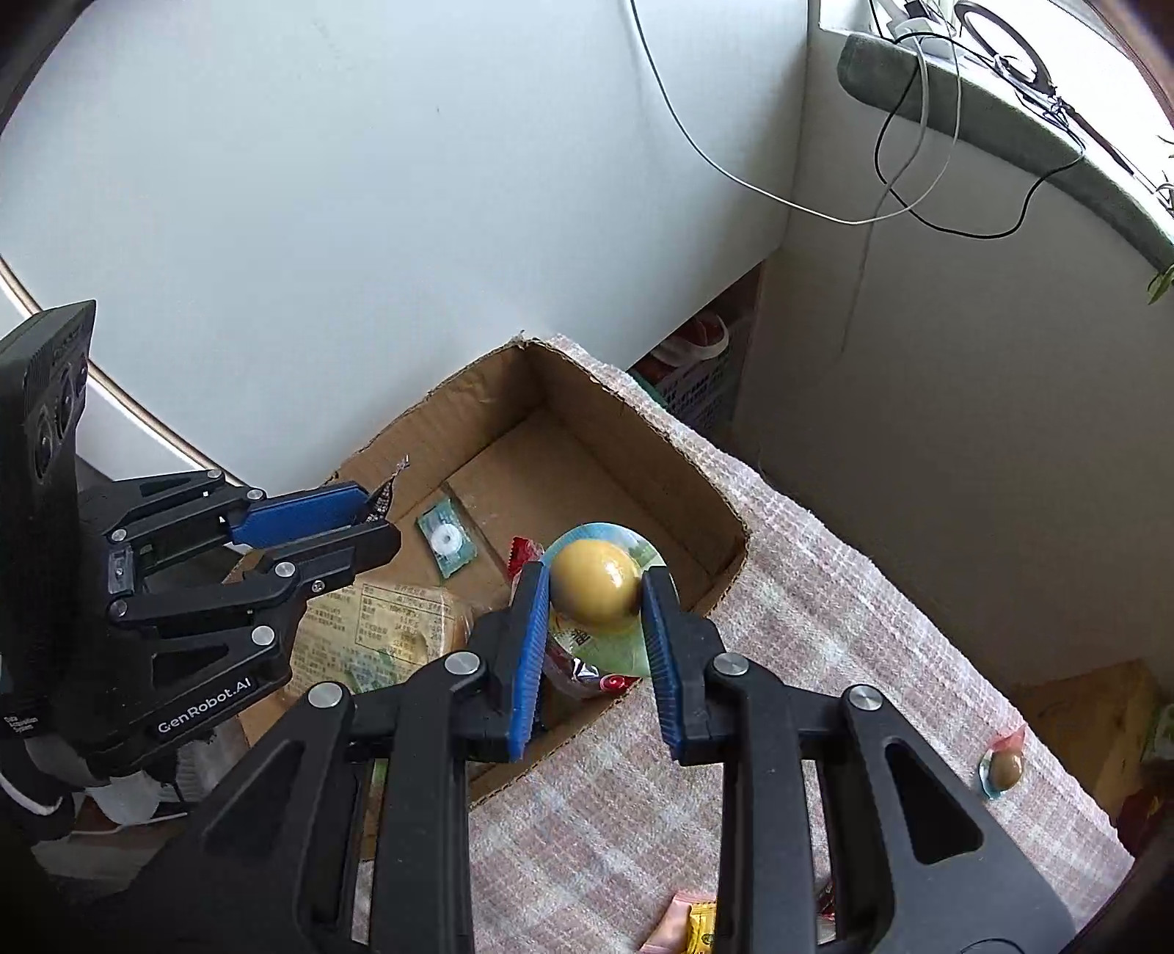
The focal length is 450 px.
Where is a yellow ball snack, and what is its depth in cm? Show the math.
Location: (593, 574)
Edges: (595, 539), (595, 632)
Apparent span = 632 - 539 = 93 px
Actual span ≈ 2.6 cm
Depth = focal length * actual span / apparent span = 450 * 2.6 / 93 = 12.6 cm
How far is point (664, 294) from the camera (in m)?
0.419
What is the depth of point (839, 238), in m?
0.434
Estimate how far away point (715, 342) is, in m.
0.598
